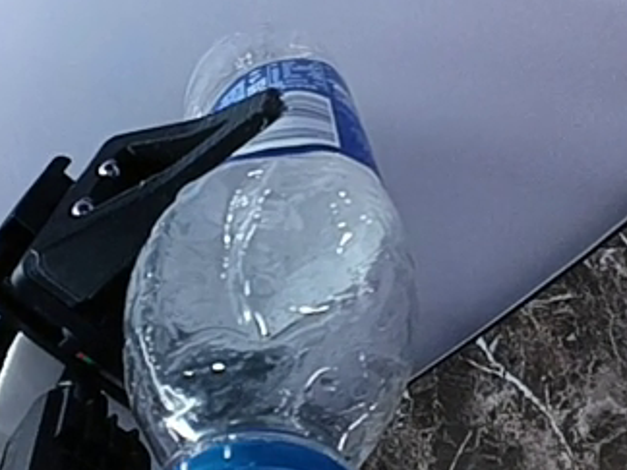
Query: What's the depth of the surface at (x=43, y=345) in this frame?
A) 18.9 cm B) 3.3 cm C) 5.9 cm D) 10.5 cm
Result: A
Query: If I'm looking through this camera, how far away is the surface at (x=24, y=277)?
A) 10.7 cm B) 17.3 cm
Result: B
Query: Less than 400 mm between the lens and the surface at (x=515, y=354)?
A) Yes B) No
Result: B
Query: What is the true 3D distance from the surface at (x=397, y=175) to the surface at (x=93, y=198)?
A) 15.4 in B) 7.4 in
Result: A
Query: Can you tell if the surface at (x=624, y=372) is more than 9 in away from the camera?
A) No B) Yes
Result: B
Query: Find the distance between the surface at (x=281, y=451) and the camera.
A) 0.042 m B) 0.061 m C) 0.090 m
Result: C
